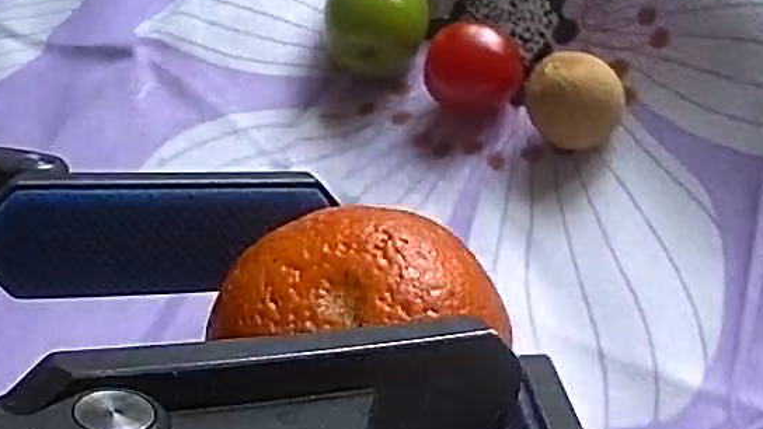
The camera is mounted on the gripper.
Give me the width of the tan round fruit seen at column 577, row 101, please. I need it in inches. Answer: 1.0 inches.
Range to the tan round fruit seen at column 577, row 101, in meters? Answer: 0.219 meters.
